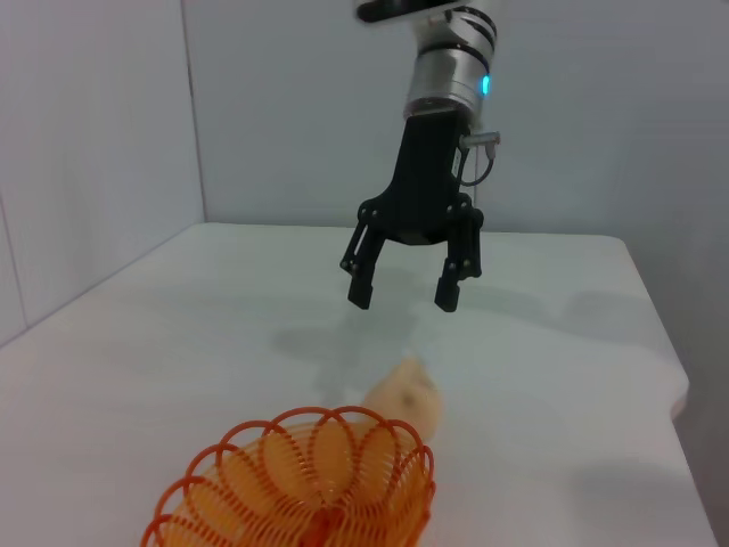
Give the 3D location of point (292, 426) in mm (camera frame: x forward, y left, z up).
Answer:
(431, 40, -93)

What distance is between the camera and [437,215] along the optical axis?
49.4cm

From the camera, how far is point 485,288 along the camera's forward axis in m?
0.742

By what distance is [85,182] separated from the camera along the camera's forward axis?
710mm

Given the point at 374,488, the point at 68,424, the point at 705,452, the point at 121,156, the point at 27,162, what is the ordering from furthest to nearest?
the point at 705,452 > the point at 121,156 > the point at 27,162 > the point at 68,424 > the point at 374,488

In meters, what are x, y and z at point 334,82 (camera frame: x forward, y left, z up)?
(0.871, 0.028, 0.243)

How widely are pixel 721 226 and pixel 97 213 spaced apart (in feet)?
2.351

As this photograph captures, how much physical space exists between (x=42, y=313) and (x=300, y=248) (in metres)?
0.318

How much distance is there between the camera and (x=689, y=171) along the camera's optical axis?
0.828 metres

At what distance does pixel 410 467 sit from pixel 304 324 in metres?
0.266

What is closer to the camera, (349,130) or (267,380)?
(267,380)

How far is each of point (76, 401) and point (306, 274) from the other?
0.314 metres

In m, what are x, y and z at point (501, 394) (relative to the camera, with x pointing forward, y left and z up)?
(0.537, -0.112, -0.091)

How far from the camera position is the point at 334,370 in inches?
22.65

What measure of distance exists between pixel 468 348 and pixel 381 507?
23.4cm

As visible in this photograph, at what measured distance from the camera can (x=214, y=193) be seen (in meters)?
0.963

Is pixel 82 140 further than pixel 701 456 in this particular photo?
No

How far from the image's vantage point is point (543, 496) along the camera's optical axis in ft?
1.396

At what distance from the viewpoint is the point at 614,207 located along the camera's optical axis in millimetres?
869

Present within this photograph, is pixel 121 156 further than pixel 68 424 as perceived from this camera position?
Yes

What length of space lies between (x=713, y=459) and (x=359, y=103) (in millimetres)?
671

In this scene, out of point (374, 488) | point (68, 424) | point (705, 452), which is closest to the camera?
point (374, 488)

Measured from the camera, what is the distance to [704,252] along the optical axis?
33.67 inches
